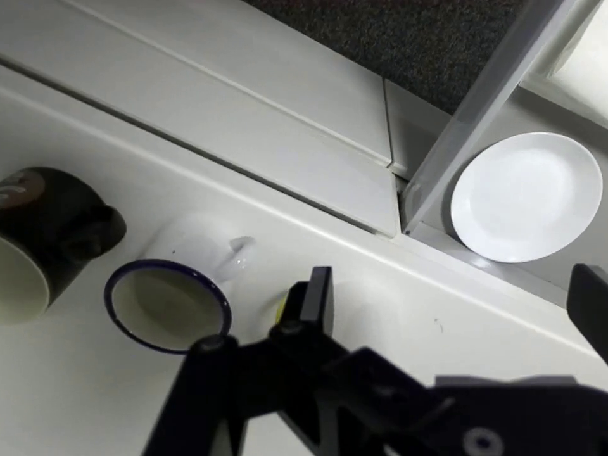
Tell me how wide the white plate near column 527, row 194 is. 18.8 cm
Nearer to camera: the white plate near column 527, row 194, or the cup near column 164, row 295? the cup
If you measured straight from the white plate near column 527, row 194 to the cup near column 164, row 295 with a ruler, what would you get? 44.6 cm
